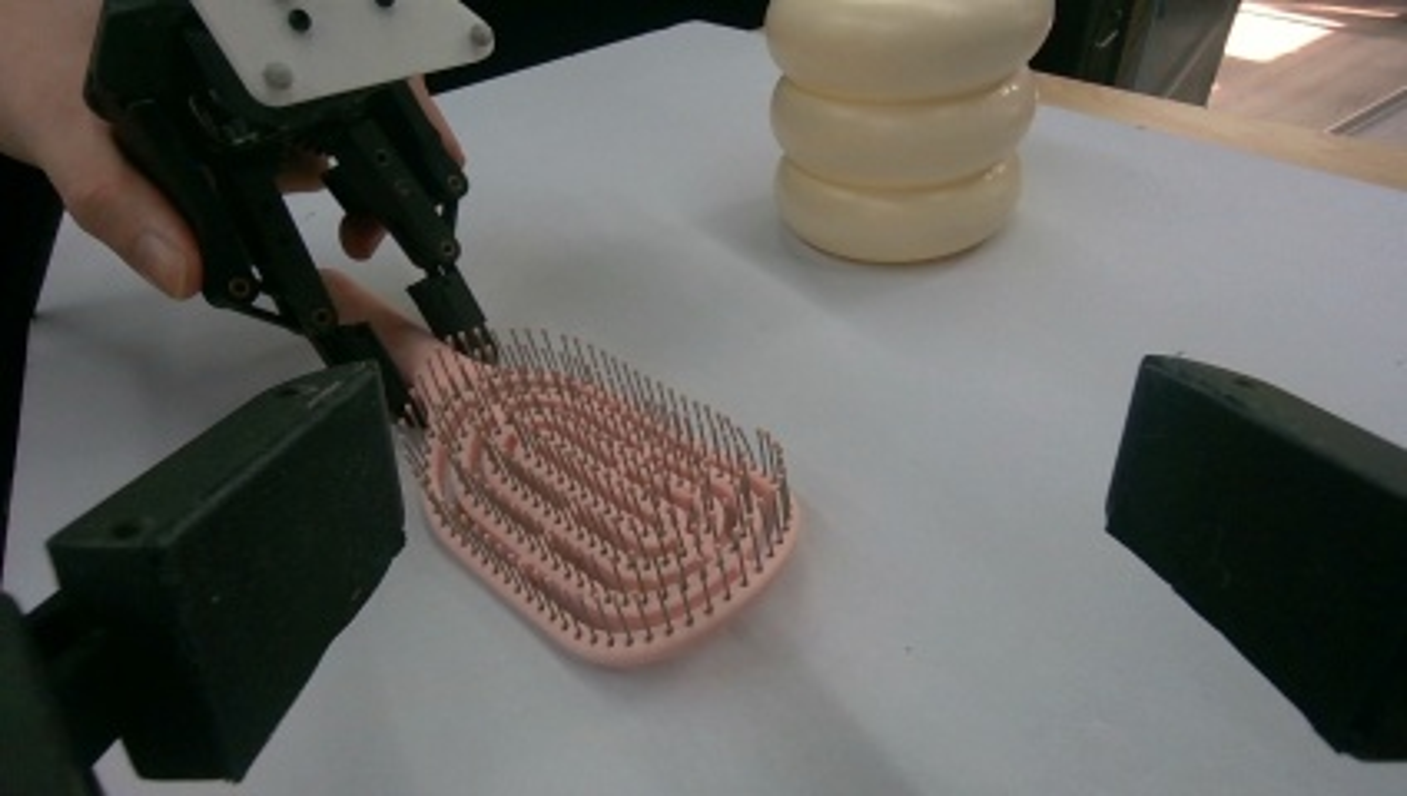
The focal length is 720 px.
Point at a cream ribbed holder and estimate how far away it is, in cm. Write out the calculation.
Pixel: (907, 87)
Edge pixels: (774, 131), (1027, 131)
Span in the image = 1027 - 774 = 253 px
Real span ≈ 9.3 cm
Depth = focal length × real span / span in the image = 720 × 9.3 / 253 = 26.5 cm
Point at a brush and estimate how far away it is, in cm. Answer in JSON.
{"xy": [608, 499], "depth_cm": 19.9}
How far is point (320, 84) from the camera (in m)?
0.160
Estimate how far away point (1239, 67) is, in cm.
232.6
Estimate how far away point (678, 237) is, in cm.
33.0
